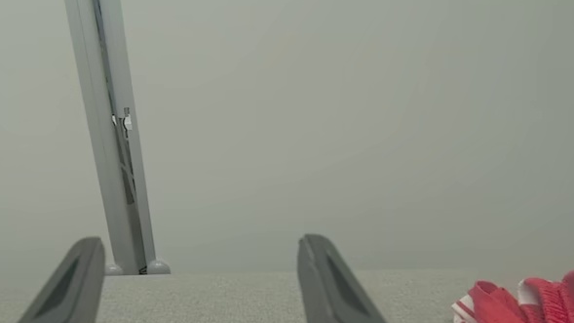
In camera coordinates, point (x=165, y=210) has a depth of 75.0 cm.
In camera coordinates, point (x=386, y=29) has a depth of 69.0 cm.
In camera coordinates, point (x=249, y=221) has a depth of 75.6 cm.
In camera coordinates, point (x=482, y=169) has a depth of 74.2 cm.
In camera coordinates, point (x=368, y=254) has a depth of 77.3 cm.
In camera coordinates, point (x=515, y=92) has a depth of 71.5 cm.
